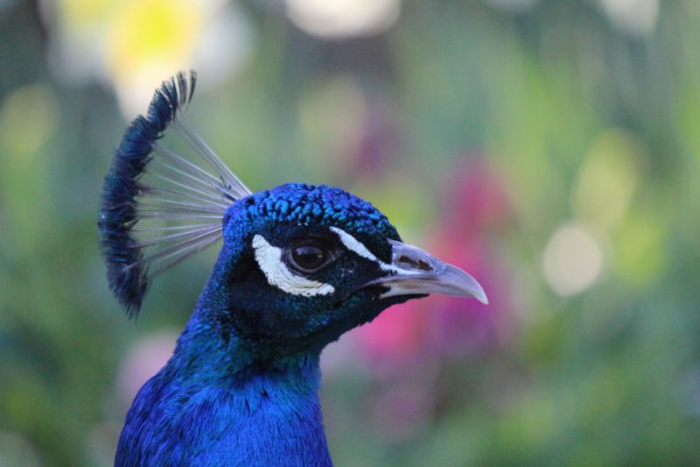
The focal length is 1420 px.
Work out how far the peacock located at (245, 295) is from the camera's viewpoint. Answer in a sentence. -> The depth of the peacock located at (245, 295) is 19.3 in.
